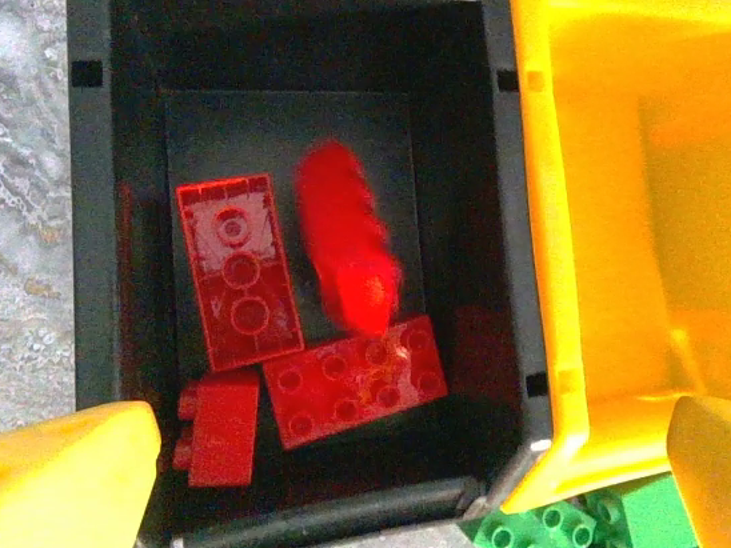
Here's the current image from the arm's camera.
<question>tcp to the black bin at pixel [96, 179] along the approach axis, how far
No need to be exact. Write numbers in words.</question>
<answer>two inches</answer>
